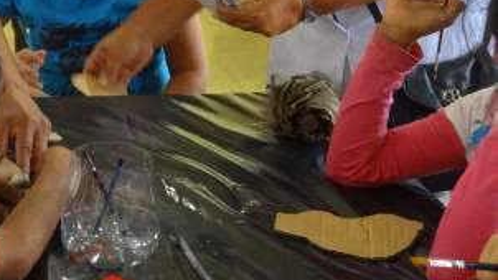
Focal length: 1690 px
Measured from the camera, the pink long sleeve located at x=373, y=134 is 2.2 m away.
